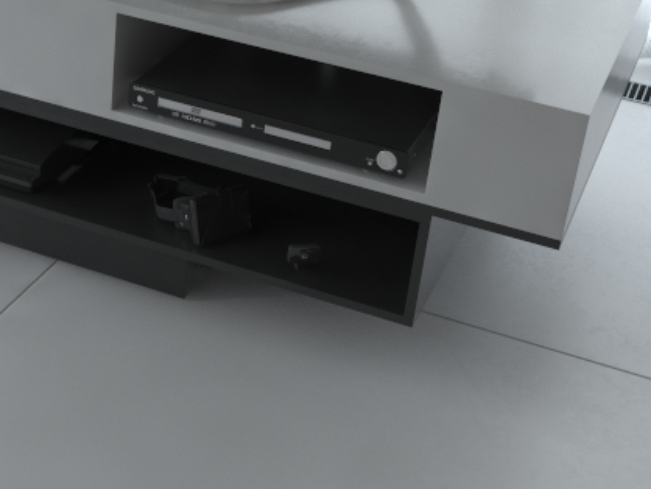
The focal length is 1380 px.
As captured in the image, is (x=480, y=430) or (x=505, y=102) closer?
(x=505, y=102)

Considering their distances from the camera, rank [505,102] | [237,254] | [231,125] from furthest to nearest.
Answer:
[237,254] → [231,125] → [505,102]

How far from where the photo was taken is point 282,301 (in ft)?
7.39

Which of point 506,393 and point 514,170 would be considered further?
point 506,393

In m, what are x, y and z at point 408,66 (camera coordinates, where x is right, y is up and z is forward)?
(0.11, 0.24, 1.86)

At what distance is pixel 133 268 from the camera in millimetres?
2218

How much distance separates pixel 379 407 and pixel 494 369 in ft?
0.73

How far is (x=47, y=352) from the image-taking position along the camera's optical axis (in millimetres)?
2048

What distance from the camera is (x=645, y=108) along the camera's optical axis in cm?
311

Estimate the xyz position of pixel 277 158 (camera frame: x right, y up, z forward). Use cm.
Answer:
(-7, 12, 197)

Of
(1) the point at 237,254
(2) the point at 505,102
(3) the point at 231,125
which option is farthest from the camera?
(1) the point at 237,254

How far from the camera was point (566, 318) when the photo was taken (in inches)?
91.2

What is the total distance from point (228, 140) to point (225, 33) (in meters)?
0.17

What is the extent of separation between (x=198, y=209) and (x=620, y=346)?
72 centimetres

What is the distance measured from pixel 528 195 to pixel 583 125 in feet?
0.42

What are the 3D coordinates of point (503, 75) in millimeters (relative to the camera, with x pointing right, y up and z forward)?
(239, 228, 1869)

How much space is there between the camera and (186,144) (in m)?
2.01

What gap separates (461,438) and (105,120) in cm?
69

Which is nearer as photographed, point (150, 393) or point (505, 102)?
point (505, 102)

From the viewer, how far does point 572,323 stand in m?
2.31

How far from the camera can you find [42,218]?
2235 mm

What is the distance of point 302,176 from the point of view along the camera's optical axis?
1969 mm

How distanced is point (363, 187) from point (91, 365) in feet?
1.60
